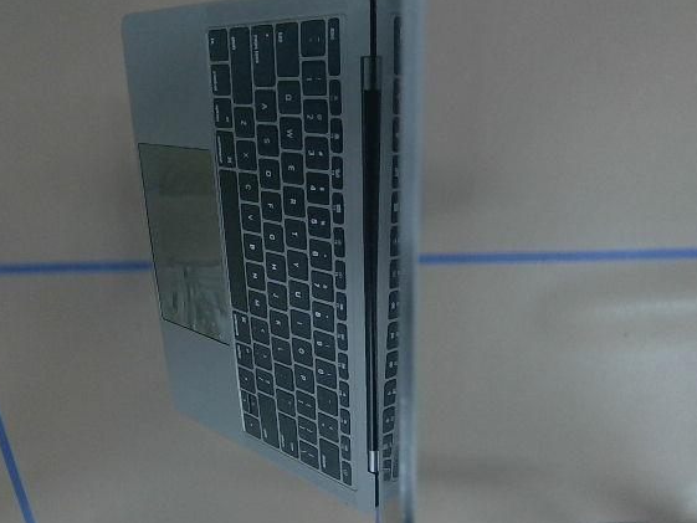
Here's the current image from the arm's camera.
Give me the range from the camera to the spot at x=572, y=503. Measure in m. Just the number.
0.582

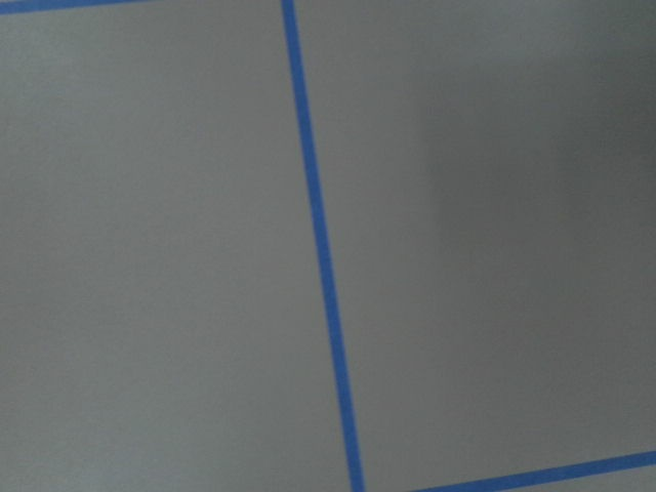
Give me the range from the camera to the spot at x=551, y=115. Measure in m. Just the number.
0.343

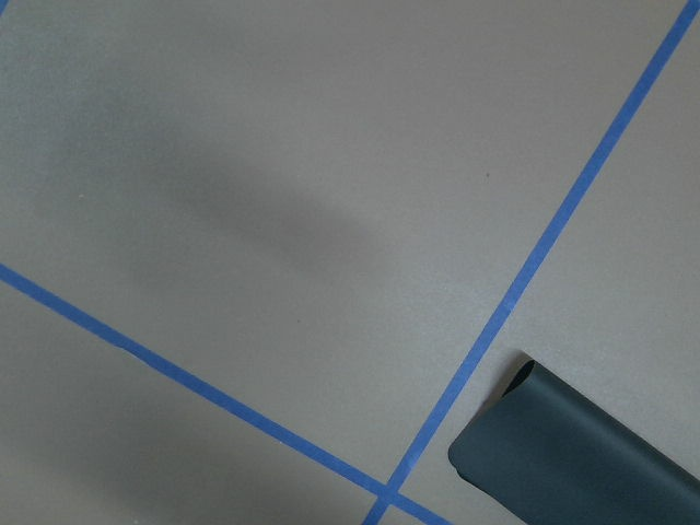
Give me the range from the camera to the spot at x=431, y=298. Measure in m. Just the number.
0.351

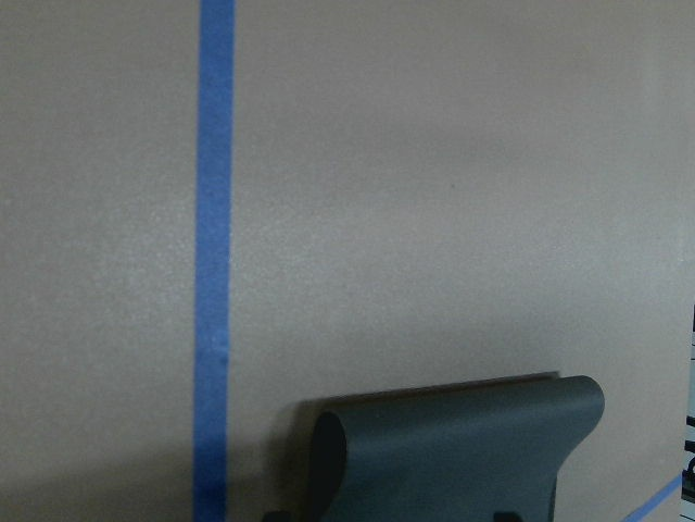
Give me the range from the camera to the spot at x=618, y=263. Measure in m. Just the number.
0.306

